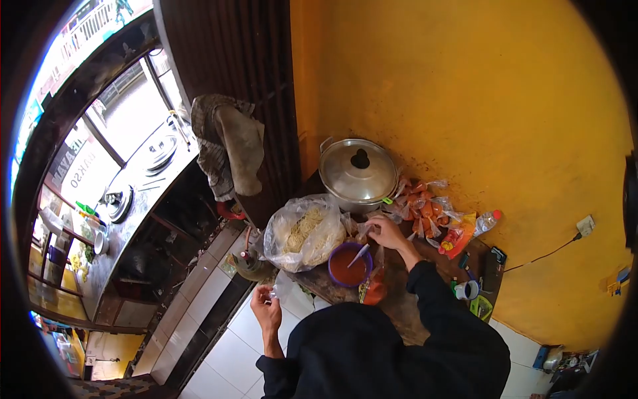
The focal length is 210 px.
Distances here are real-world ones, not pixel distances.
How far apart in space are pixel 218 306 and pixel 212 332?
228mm

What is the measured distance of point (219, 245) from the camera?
1567 mm

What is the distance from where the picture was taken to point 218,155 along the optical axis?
1.314ft

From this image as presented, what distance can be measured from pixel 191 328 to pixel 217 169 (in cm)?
148.1

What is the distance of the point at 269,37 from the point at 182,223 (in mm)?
1581

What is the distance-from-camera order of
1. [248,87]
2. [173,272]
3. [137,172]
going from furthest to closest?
1. [173,272]
2. [137,172]
3. [248,87]

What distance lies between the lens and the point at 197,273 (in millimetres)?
1426

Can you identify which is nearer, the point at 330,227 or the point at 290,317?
the point at 330,227

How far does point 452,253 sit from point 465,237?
74mm

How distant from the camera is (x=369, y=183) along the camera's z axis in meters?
0.62

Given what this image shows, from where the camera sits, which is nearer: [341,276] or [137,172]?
[341,276]

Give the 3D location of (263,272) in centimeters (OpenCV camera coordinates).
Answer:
(-37.5, 42.4, 114.5)

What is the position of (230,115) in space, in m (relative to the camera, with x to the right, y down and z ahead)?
(-0.189, -0.170, 0.347)

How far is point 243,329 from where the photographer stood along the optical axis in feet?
3.65

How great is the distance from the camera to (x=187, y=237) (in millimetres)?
1447

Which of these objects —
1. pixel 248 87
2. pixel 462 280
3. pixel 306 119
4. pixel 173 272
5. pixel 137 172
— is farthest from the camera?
pixel 173 272

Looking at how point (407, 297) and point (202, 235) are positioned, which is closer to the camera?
point (407, 297)

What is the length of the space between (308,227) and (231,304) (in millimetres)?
1007

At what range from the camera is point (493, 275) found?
58.5 cm

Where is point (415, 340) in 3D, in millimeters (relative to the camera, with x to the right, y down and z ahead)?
(294, 458, 512)

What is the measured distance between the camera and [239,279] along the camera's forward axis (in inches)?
50.85

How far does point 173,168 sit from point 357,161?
3.732ft

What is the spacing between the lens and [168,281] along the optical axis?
1.39 m
